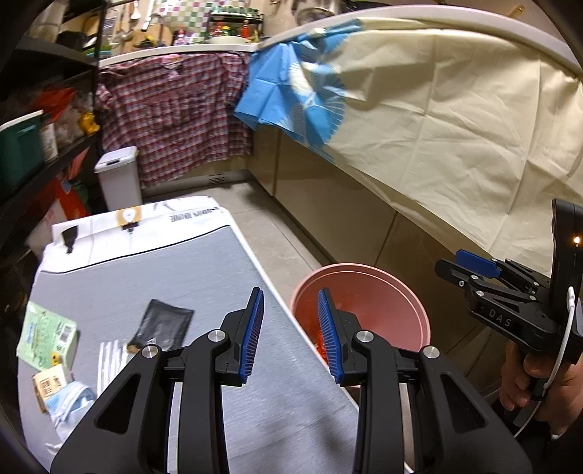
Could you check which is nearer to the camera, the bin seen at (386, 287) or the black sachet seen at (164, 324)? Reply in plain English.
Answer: The black sachet, I think.
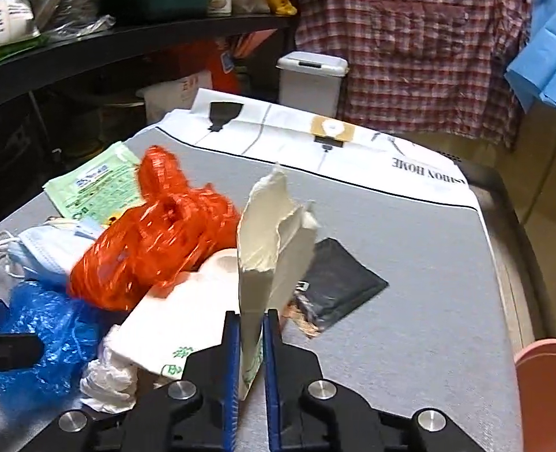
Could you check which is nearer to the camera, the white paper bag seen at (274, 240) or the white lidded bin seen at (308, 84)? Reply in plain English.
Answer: The white paper bag, I think.
